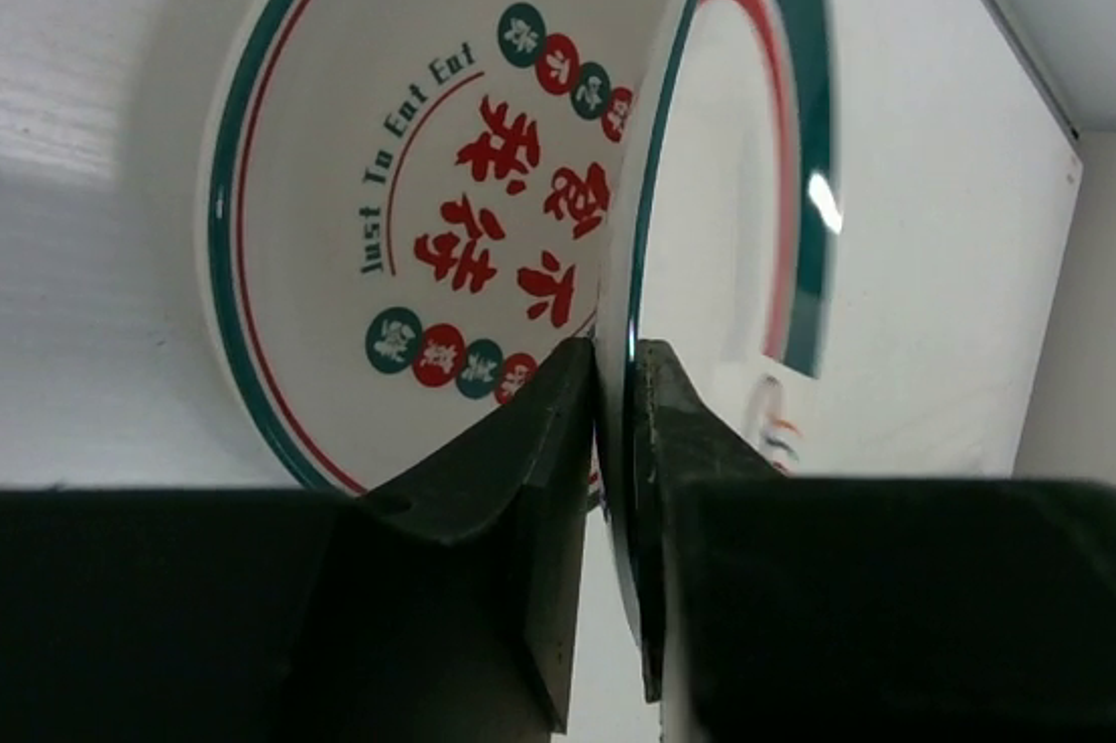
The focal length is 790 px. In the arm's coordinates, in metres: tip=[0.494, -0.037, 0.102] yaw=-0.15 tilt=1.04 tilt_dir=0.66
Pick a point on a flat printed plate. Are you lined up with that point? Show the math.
Flat printed plate: pixel (394, 239)
Going straight down, the gripper lands at: (382, 292)
Gap right in the picture ≈ 0.005 m
Gap up in the picture ≈ 0.013 m
Picture right, in the arm's axes = (cos(yaw), sin(yaw)) = (cos(-0.15), sin(-0.15)) = (0.989, -0.149)
Picture up, in the arm's axes = (-sin(yaw), cos(yaw)) = (0.149, 0.989)
Move = gap right × picture right + gap up × picture up = 0.005 × (0.989, -0.149) + 0.013 × (0.149, 0.989) = (0.007, 0.012) m
New position = tip + move = (0.494, -0.037) + (0.007, 0.012) = (0.501, -0.025) m
Length of the move = √(0.007² + 0.012²) = 0.014 m
Lined up (within 0.02 m)? 0.014 < 0.02, so yes
